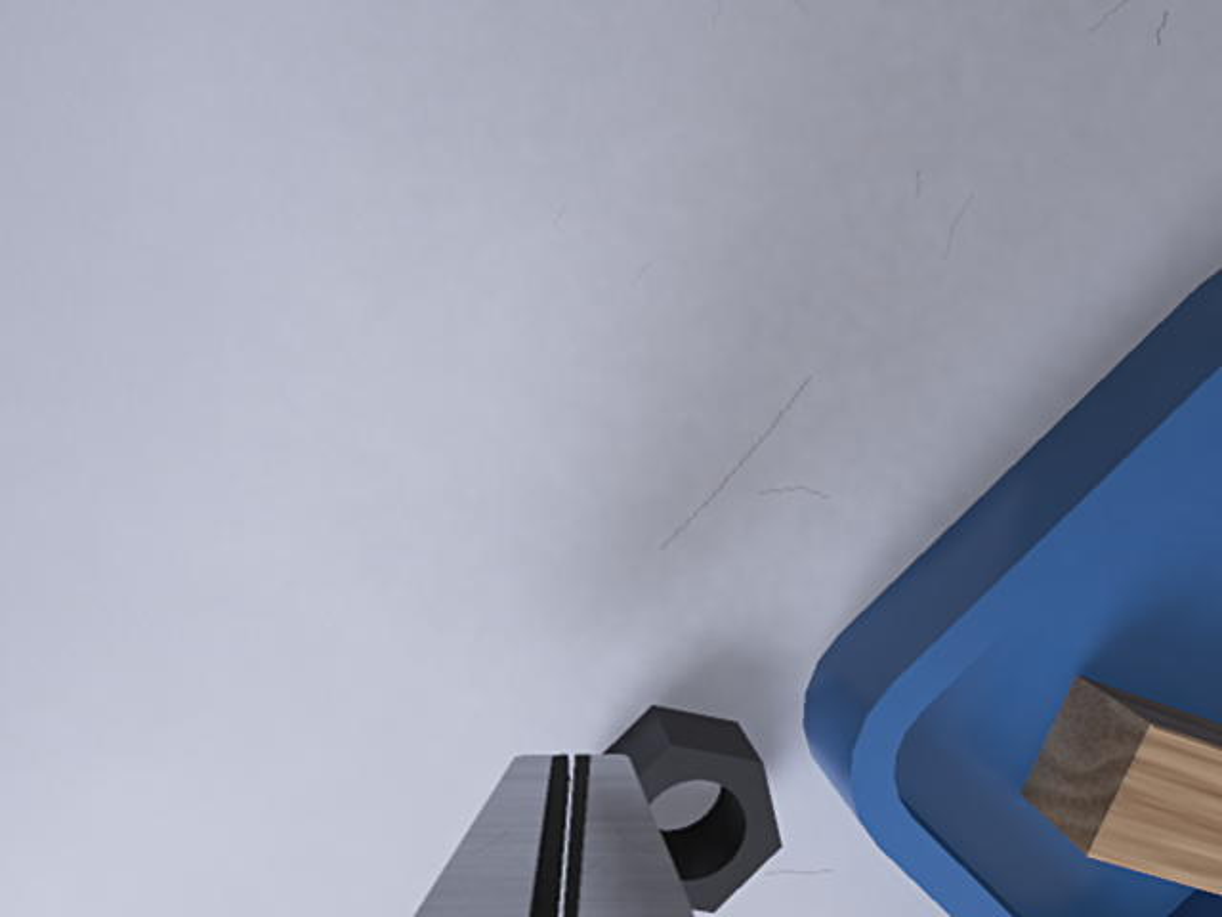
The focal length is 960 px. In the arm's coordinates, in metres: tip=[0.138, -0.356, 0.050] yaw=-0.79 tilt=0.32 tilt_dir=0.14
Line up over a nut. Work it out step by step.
Nut: at (730, 820)
Going straight down, the gripper lands at: (558, 707)
Offset right in the picture ≈ 0.026 m
Offset up in the picture ≈ -0.018 m
Picture right, in the arm's axes = (cos(yaw), sin(yaw)) = (cos(-0.79), sin(-0.79)) = (0.704, -0.710)
Picture up, in the arm's axes = (-sin(yaw), cos(yaw)) = (0.710, 0.704)
Move = offset right × picture right + offset up × picture up = 0.026 × (0.704, -0.710) + (-0.018) × (0.710, 0.704) = (0.006, -0.031) m
Target = tip + move = (0.138, -0.356) + (0.006, -0.031) = (0.144, -0.387) m
Distance to move = √(0.006² + (-0.031)²) = 0.032 m
Lined up to begin with (within 0.02 m)? 0.032 ≥ 0.02, so no
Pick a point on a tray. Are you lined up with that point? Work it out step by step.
Tray: at (1081, 627)
Going straight down, the gripper lands at: (558, 707)
Offset right in the picture ≈ 0.088 m
Offset up in the picture ≈ 0.007 m
Picture right, in the arm's axes = (cos(yaw), sin(yaw)) = (cos(-0.79), sin(-0.79)) = (0.704, -0.710)
Picture up, in the arm's axes = (-sin(yaw), cos(yaw)) = (0.710, 0.704)
Move = offset right × picture right + offset up × picture up = 0.088 × (0.704, -0.710) + 0.007 × (0.710, 0.704) = (0.067, -0.058) m
Target = tip + move = (0.138, -0.356) + (0.067, -0.058) = (0.205, -0.414) m
Distance to move = √(0.067² + (-0.058)²) = 0.089 m
Lined up (within 0.02 m)? 0.089 ≥ 0.02, so no
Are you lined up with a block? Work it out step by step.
Block: at (1133, 784)
Going straight down, the gripper lands at: (558, 707)
Offset right in the picture ≈ 0.084 m
Offset up in the picture ≈ -0.010 m
Picture right, in the arm's axes = (cos(yaw), sin(yaw)) = (cos(-0.79), sin(-0.79)) = (0.704, -0.710)
Picture up, in the arm's axes = (-sin(yaw), cos(yaw)) = (0.710, 0.704)
Move = offset right × picture right + offset up × picture up = 0.084 × (0.704, -0.710) + (-0.010) × (0.710, 0.704) = (0.052, -0.067) m
Target = tip + move = (0.138, -0.356) + (0.052, -0.067) = (0.190, -0.423) m
Distance to move = √(0.052² + (-0.067)²) = 0.085 m
Lined up (within 0.02 m)? 0.085 ≥ 0.02, so no
